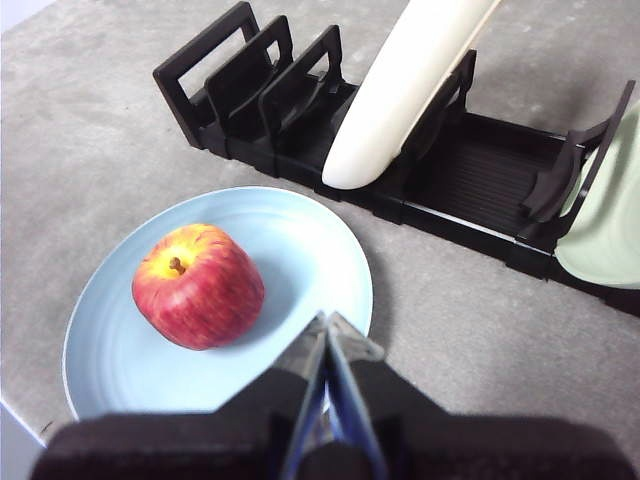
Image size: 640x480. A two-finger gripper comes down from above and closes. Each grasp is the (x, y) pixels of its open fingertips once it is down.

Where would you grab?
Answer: [[137, 337], [260, 246]]

